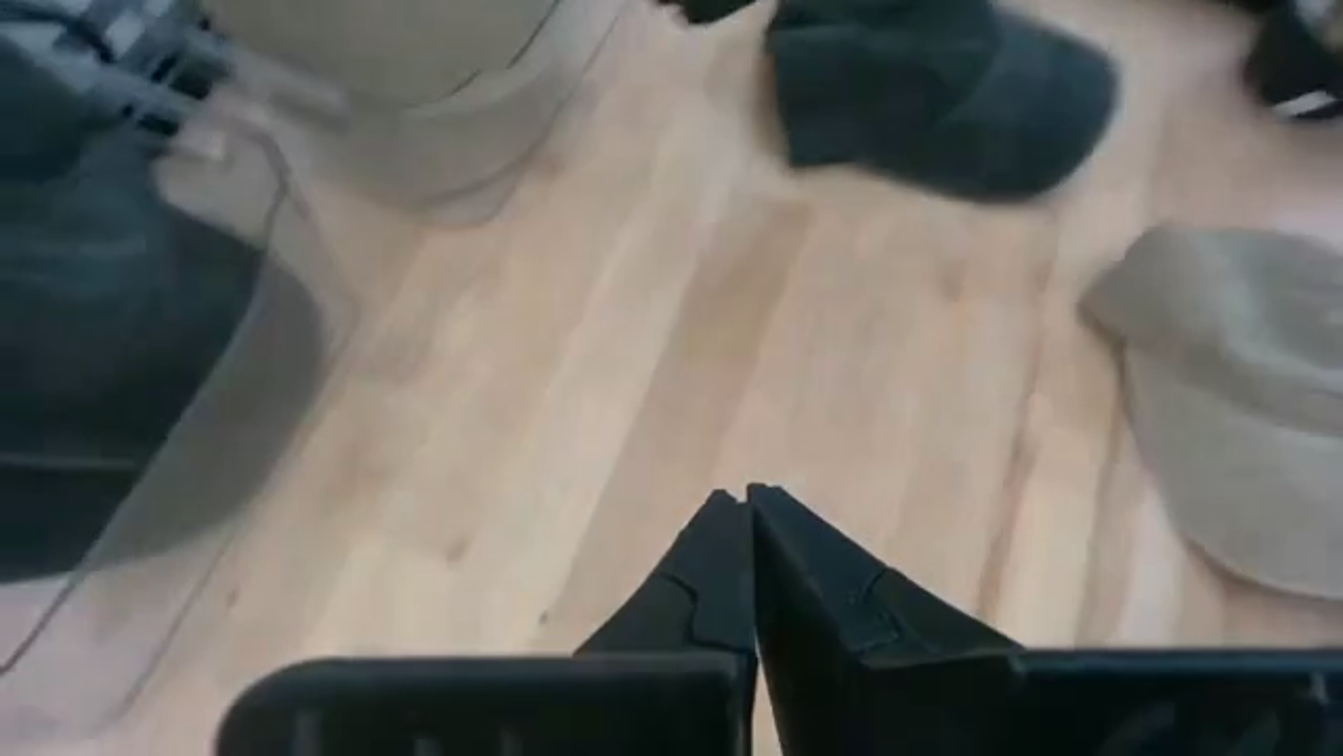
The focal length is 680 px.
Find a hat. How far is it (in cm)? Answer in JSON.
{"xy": [1213, 305], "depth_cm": 33.9}
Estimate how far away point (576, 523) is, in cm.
32.1
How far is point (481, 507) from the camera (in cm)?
32.1
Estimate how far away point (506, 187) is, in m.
0.380
